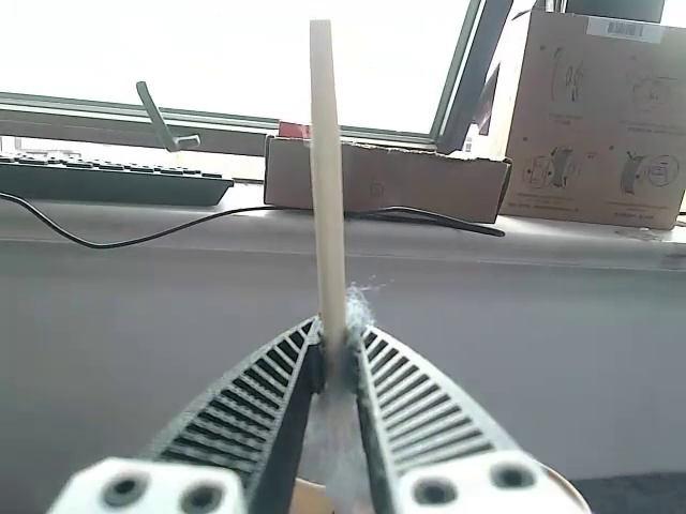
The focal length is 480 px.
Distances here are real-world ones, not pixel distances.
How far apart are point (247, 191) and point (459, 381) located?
0.258m

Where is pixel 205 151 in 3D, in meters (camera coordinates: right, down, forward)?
(-0.206, -0.157, 0.725)

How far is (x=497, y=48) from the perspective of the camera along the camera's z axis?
0.684m

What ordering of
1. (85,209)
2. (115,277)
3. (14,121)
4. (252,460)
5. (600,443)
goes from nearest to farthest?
1. (252,460)
2. (85,209)
3. (115,277)
4. (600,443)
5. (14,121)

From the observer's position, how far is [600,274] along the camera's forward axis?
442mm

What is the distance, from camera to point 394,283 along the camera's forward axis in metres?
0.407

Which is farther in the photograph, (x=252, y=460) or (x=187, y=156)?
(x=187, y=156)

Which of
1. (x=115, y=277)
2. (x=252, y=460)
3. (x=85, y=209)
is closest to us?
(x=252, y=460)

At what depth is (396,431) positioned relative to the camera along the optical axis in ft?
0.294

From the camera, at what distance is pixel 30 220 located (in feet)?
1.035

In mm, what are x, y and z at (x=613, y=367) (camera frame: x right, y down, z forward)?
(267, 110, 480)

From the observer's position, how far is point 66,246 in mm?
353

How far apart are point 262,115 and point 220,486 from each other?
73.0 cm

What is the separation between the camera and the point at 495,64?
69.7 cm

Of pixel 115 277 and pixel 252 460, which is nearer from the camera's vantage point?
pixel 252 460

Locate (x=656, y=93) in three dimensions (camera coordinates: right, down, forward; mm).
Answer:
(281, -146, 434)

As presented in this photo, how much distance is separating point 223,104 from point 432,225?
1.574ft

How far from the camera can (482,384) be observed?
456 millimetres

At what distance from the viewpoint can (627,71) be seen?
429mm

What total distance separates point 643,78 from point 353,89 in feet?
1.340

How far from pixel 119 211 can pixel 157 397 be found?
162 millimetres

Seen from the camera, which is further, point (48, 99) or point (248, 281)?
point (48, 99)

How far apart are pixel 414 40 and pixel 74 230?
0.556m
